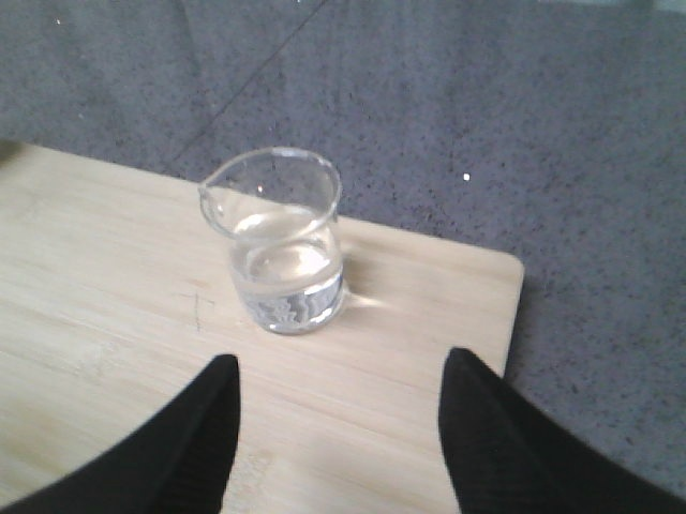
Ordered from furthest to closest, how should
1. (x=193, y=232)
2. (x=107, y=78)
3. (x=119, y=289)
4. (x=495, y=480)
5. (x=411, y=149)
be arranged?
(x=107, y=78)
(x=411, y=149)
(x=193, y=232)
(x=119, y=289)
(x=495, y=480)

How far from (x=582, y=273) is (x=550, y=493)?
7.71 inches

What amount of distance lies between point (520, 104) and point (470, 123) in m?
0.040

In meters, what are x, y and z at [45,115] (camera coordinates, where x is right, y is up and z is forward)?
(-0.207, 0.090, 0.364)

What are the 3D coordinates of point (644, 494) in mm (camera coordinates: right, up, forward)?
(36, -30, 65)

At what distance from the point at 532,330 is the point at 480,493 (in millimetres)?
141

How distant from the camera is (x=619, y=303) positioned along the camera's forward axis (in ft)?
0.752

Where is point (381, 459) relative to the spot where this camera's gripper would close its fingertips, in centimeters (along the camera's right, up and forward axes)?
(1.0, -3.7, 5.3)

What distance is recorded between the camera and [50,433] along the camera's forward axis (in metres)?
0.183

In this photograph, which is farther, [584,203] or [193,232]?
[584,203]

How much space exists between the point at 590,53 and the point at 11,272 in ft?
1.274

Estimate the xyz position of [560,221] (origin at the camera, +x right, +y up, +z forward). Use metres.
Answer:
(0.107, 0.012, 0.266)

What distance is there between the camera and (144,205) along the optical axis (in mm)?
266

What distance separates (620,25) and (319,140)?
0.874 feet

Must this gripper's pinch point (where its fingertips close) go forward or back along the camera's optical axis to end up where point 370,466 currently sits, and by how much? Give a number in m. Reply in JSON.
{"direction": "forward", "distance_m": 0.051}

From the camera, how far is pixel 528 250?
0.253m

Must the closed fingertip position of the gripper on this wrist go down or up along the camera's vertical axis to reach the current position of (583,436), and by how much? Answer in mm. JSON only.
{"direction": "down", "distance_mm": 36}

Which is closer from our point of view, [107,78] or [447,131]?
[447,131]

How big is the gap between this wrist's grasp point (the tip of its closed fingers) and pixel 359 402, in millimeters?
71

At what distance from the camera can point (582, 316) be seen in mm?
225

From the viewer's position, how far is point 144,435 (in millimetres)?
80

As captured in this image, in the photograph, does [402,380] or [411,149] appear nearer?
[402,380]

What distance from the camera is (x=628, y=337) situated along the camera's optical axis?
0.217 meters

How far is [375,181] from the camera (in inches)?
11.65

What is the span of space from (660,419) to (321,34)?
1.177ft

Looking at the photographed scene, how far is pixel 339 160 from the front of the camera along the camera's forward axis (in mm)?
311

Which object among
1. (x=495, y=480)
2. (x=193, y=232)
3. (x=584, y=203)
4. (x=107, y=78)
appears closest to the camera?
(x=495, y=480)
